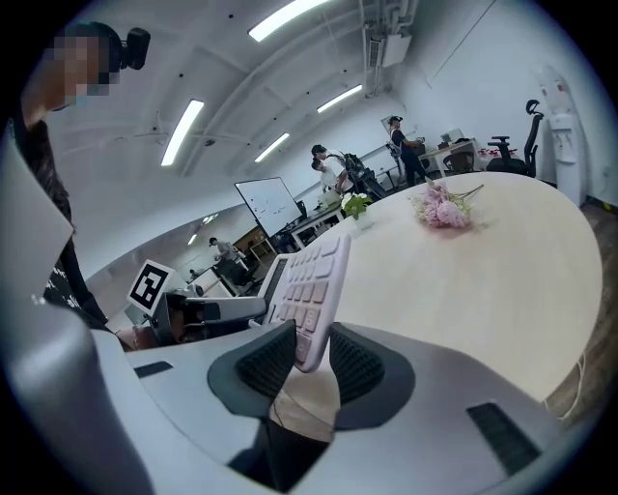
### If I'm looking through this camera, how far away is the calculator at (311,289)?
13.7 cm

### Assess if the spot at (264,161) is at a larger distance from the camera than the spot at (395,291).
yep

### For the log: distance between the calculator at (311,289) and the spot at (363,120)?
579.1 cm

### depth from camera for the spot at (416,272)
22.7 cm

